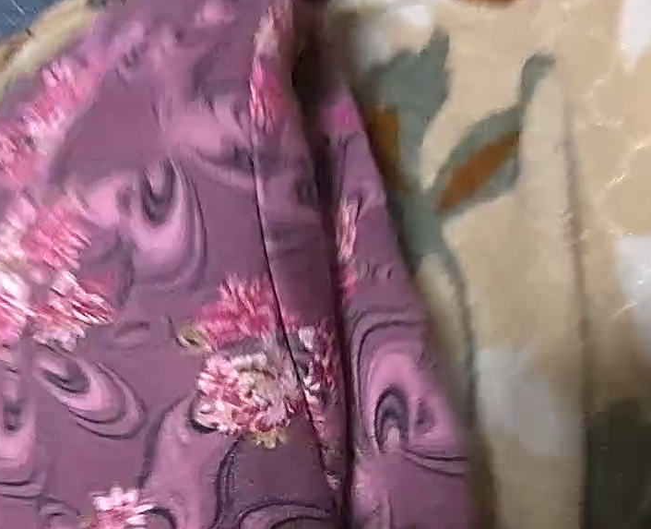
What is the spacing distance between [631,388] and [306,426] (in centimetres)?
9.2

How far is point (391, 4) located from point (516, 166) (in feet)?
0.394

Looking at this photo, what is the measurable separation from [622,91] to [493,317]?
0.323ft

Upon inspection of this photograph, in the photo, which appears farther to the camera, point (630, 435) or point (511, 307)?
point (511, 307)

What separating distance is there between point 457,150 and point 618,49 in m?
0.078

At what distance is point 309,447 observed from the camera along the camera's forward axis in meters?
0.133

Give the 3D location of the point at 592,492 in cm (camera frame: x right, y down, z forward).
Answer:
(7.4, 5.6, 13.3)

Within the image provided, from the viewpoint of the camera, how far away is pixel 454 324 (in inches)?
6.63

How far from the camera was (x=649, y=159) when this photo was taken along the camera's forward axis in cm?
16.6

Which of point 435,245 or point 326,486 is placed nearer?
point 326,486

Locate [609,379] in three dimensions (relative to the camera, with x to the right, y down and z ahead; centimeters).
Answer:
(8.1, 2.7, 14.3)

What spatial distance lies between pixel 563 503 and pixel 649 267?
0.074 meters

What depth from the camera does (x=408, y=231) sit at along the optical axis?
0.620 ft

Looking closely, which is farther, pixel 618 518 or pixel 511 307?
pixel 511 307

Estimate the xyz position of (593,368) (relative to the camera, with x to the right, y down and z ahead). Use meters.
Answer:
(0.076, 0.025, 0.146)

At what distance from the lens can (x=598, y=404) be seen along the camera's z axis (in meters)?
0.142

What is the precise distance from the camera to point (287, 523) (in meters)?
0.123

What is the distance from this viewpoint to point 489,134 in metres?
0.195

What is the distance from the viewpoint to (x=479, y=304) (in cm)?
16.9

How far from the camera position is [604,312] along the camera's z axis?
15.2 centimetres

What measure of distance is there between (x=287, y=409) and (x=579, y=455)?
81mm
